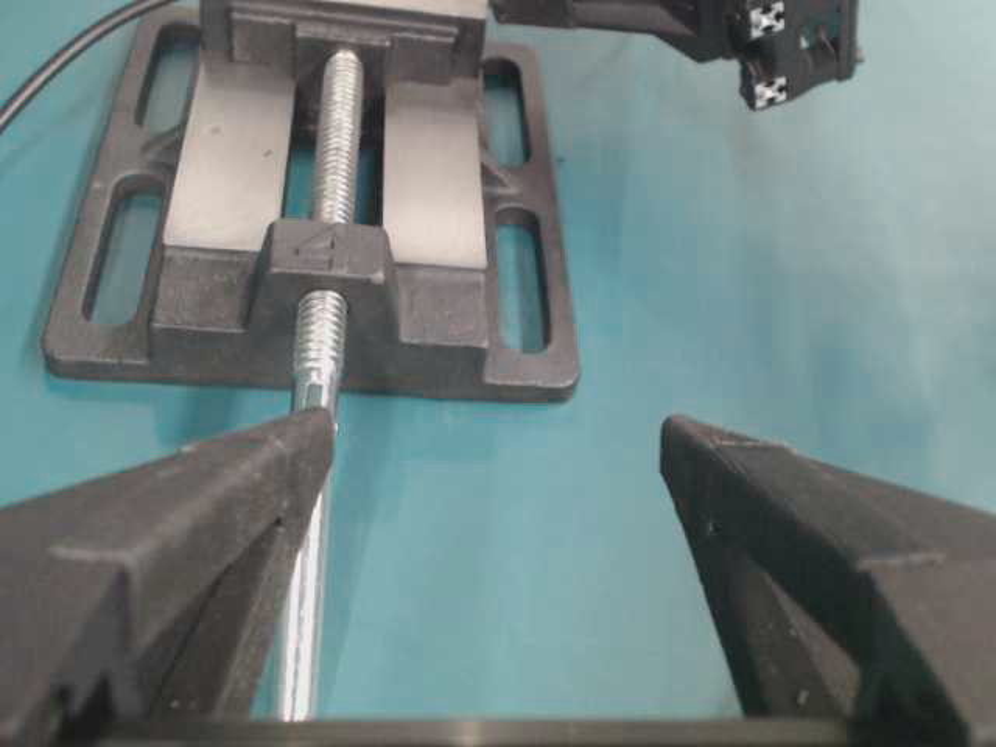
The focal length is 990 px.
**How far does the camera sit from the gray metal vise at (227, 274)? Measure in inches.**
The distance between the lens and the gray metal vise at (227, 274) is 12.1 inches.

